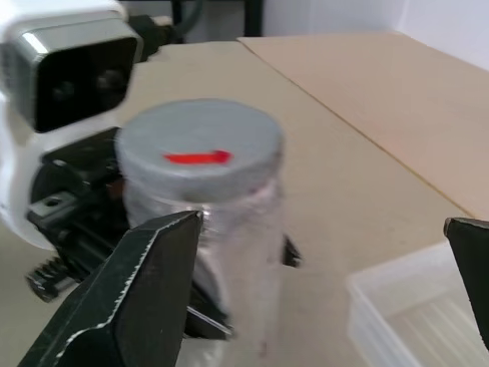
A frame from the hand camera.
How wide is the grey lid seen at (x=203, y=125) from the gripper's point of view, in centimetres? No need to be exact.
Looks like 5 cm.
